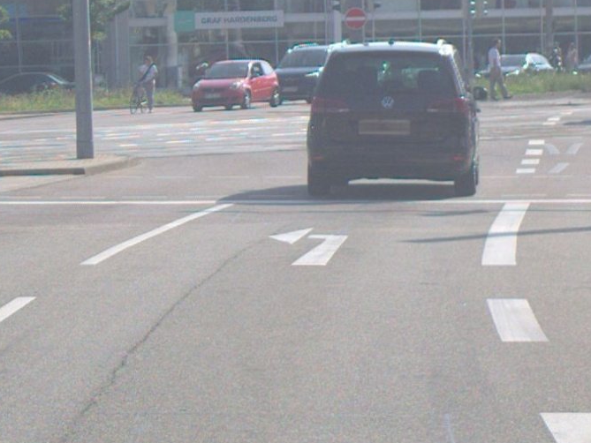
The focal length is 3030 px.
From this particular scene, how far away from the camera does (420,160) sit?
3254cm

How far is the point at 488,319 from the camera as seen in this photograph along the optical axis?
17.9m

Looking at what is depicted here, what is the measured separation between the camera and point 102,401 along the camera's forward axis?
13511 millimetres

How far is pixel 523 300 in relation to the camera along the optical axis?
63.1 feet
